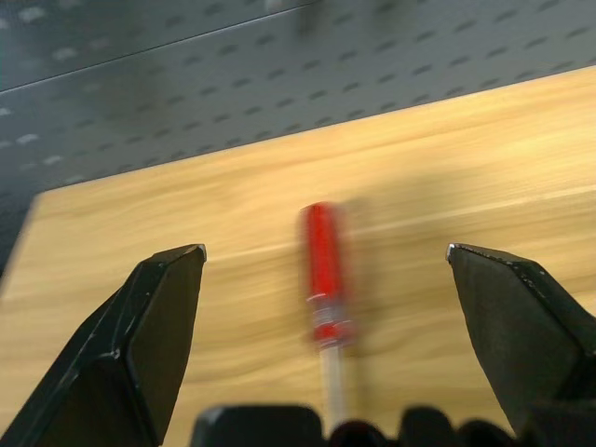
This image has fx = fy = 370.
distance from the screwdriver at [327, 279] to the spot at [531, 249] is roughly 11.2 cm
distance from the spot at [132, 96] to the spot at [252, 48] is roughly 9.4 cm
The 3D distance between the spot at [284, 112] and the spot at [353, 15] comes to 8.3 cm.
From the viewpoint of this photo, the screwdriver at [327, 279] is 20.3 cm away.
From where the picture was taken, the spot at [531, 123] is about 23.8 cm away.
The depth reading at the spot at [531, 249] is 19.8 cm.
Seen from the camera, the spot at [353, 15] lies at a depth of 21.6 cm.
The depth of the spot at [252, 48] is 23.2 cm.
